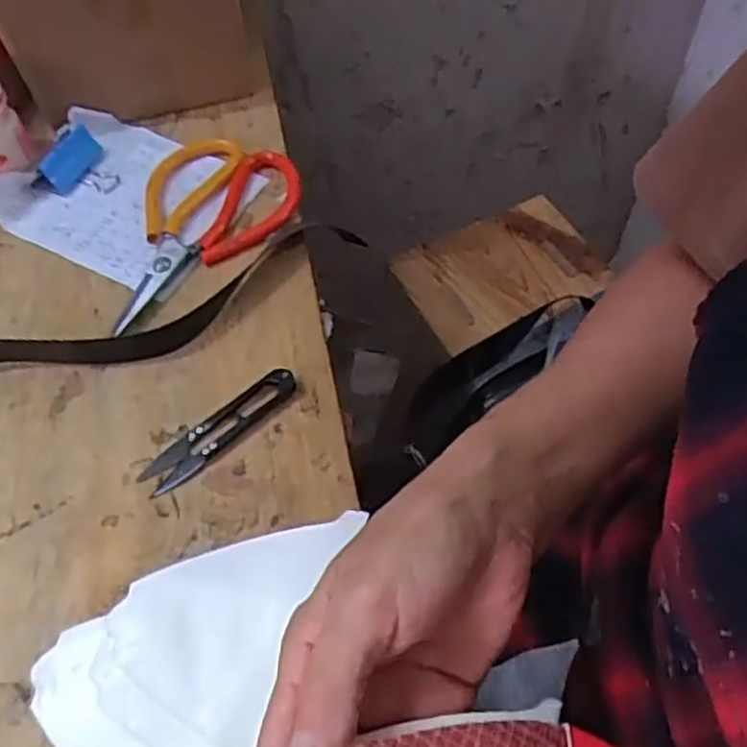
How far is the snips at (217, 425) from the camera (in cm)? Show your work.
Edge pixels: (149, 497), (295, 377)
Real span ≈ 11.0 cm
Span in the image = √((295 − 149)² + (497 − 377)²) = 189 px
Focal length ≈ 740 px
Depth = focal length × real span ÷ span in the image = 740 × 11.0 ÷ 189 = 43.1 cm
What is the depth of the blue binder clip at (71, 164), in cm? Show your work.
Edge pixels: (86, 128), (31, 186)
Real span ≈ 5.9 cm
Span in the image = √((86 − 31)² + (186 − 128)²) = 80 px
Depth = focal length × real span ÷ span in the image = 740 × 5.9 ÷ 80 = 54.6 cm
